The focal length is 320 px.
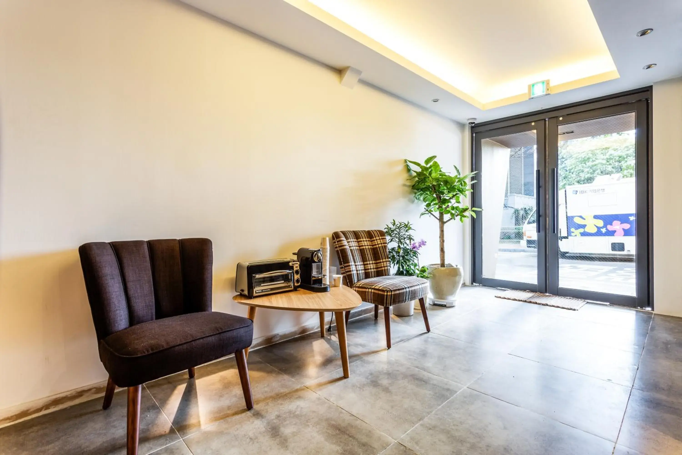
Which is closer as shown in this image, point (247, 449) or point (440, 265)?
point (247, 449)

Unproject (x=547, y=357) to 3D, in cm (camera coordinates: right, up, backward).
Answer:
(156, -98, -239)

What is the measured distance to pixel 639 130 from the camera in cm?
371

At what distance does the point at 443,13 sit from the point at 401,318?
9.59 feet

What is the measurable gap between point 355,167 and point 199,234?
1762mm

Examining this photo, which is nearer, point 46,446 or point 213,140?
point 46,446

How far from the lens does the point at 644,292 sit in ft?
12.1

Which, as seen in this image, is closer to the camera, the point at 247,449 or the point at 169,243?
the point at 247,449

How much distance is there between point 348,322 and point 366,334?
1.10 feet

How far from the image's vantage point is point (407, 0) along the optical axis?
260 centimetres

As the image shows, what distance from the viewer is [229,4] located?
2262 millimetres

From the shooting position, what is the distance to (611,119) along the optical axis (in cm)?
393

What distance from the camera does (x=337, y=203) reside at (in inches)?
128

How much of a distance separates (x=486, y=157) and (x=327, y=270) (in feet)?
12.4

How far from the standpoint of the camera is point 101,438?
1.53 m

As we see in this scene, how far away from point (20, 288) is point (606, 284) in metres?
5.54

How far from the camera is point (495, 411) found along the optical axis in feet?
5.64

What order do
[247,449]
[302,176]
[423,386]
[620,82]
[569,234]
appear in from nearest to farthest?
[247,449], [423,386], [302,176], [620,82], [569,234]

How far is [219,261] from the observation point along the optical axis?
2.42m

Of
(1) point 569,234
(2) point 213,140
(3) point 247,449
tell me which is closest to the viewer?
(3) point 247,449

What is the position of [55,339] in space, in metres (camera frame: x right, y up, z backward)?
(-1.62, -0.63, -1.80)

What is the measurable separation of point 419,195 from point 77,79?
3.46 metres

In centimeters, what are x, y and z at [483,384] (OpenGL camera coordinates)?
(90, -99, -201)
